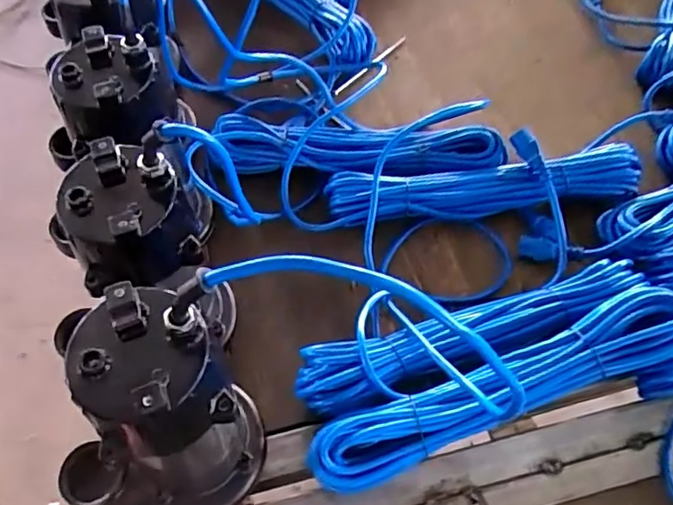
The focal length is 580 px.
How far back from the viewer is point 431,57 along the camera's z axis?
882 mm

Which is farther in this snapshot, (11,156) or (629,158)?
(11,156)

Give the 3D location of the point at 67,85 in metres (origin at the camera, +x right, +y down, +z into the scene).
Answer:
(-0.219, -0.136, 0.452)

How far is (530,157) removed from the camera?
66.1 cm

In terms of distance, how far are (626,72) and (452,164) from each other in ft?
1.24

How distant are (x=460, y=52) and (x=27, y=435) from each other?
122.2 centimetres

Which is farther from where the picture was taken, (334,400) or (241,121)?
(241,121)

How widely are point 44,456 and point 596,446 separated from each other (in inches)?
46.77

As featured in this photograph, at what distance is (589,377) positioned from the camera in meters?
0.52

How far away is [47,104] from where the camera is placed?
1.70 m

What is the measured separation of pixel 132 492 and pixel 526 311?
15.51 inches

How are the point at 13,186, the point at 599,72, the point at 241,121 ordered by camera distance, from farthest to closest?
the point at 13,186 → the point at 599,72 → the point at 241,121

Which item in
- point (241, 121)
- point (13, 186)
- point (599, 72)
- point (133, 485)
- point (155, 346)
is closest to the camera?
point (155, 346)

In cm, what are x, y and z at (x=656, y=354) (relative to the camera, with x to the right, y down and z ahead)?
(27.4, 8.7, 52.0)

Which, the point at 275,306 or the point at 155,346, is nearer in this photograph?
the point at 155,346

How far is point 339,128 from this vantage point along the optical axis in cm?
70.0

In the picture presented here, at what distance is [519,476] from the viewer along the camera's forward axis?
535 mm

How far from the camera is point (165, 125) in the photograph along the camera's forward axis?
1.157ft

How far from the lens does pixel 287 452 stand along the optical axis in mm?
550

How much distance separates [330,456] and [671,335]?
30.8 centimetres

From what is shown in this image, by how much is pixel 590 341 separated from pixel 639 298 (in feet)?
0.19

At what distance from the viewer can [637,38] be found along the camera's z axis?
84.8 cm

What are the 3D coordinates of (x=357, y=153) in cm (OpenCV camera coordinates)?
(2.4, -11.7, 67.7)
